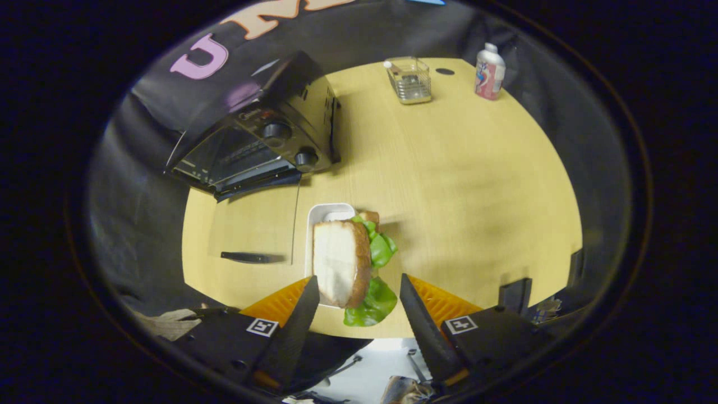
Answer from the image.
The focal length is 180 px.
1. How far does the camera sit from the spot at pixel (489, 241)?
Depth: 232 millimeters.
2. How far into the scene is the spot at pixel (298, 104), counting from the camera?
186 millimeters or so.
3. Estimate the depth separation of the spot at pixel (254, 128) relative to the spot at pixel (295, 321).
Estimated 100 millimeters.
